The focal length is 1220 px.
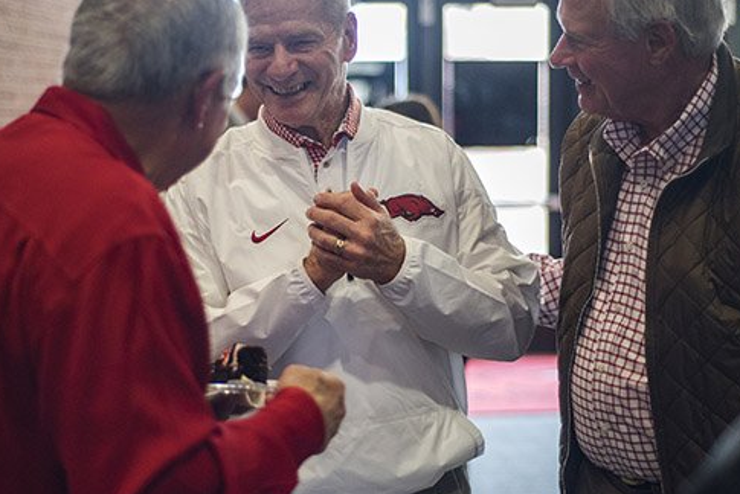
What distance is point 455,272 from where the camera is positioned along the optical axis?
2.30 m

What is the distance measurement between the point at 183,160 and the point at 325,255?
1.86 feet

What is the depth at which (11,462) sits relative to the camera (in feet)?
4.95

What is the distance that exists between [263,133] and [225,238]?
248 millimetres

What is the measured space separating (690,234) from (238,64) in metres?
0.95

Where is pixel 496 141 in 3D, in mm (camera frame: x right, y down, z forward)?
(995, -833, 9556)

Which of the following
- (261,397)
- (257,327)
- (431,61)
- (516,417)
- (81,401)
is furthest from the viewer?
(431,61)

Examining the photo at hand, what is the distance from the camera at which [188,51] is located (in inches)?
62.3

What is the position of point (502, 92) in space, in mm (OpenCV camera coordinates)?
(1040, -1214, 9527)

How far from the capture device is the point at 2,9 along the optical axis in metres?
6.31

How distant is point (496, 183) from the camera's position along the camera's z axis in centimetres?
966

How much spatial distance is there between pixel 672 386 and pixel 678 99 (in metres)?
0.56

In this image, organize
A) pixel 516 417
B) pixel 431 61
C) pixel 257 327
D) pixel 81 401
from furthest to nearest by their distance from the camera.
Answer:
pixel 431 61 > pixel 516 417 > pixel 257 327 > pixel 81 401

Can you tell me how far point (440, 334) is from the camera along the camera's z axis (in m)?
2.32

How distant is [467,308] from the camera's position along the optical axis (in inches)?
90.5

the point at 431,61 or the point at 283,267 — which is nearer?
the point at 283,267

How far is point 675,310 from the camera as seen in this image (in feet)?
7.22

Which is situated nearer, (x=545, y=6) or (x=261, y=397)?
(x=261, y=397)

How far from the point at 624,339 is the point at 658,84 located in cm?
49

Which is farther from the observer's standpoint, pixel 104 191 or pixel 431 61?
pixel 431 61

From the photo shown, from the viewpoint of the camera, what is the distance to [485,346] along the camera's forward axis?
2.39 meters

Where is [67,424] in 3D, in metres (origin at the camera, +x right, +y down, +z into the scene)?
(-0.35, 0.21, 1.42)

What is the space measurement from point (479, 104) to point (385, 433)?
7.41 meters
